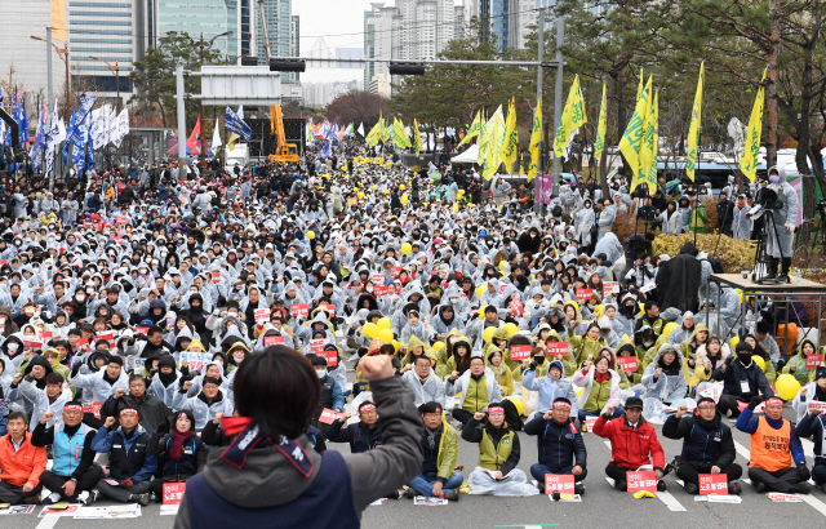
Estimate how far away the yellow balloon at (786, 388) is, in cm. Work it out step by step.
Edges: (775, 388), (800, 388)
True size ≈ 29.2 cm
Size in the image = 800 − 775 = 25 px
Focal length ≈ 940 px
Distance = focal length × true size ÷ size in the image = 940 × 29.2 ÷ 25 = 1097.9 cm
